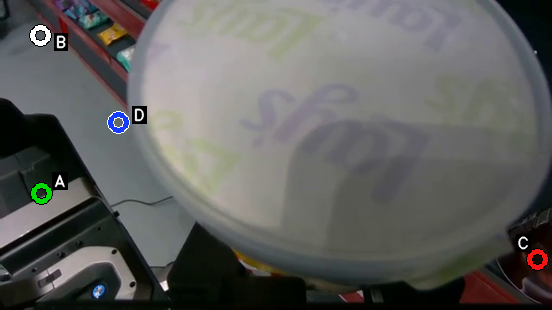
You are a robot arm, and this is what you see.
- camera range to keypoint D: 157.1 centimeters.
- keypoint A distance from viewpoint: 44.0 centimeters.
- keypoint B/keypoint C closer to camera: Keypoint C.
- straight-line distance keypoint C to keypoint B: 275.2 centimeters.
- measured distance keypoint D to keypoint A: 126.4 centimeters.
